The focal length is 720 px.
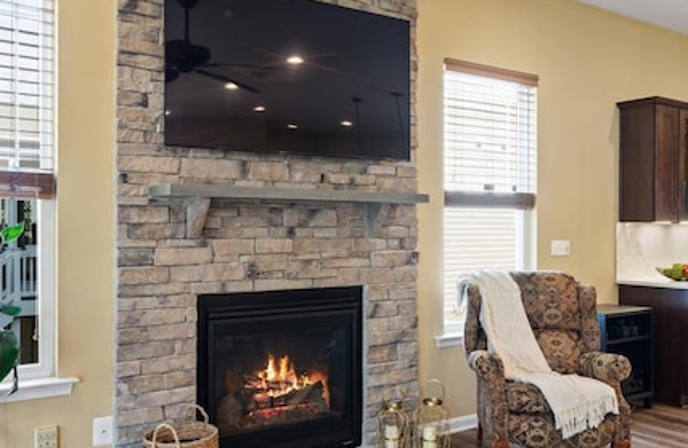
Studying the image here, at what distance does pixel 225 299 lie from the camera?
11.7 ft

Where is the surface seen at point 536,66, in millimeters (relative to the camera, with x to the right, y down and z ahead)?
(1336, -1096, 4961)

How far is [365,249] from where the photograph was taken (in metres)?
4.03

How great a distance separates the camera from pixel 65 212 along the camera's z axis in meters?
3.15

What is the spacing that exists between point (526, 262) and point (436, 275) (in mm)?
884

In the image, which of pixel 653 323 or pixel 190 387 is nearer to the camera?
pixel 190 387

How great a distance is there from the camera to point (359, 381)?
4032mm

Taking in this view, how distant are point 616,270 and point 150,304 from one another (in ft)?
12.2

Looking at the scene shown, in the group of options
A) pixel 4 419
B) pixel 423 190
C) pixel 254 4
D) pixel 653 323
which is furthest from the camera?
pixel 653 323

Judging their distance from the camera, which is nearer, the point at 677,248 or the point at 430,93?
the point at 430,93

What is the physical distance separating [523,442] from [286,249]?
152cm

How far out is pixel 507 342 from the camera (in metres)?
3.96

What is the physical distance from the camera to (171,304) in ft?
11.1

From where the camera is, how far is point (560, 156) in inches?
202

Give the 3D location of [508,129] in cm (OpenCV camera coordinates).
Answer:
(113, -65, 491)

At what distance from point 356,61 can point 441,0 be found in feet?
2.87

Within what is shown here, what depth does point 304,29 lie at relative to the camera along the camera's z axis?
12.3 ft

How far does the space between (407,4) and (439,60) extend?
41 cm

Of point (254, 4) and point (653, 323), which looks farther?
point (653, 323)

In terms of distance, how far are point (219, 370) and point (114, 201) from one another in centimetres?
98

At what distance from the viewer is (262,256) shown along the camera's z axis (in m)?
3.66

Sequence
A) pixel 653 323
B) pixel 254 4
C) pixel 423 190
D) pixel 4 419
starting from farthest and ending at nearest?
pixel 653 323 > pixel 423 190 > pixel 254 4 > pixel 4 419

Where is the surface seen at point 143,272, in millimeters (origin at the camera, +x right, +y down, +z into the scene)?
(-909, 219, 3302)
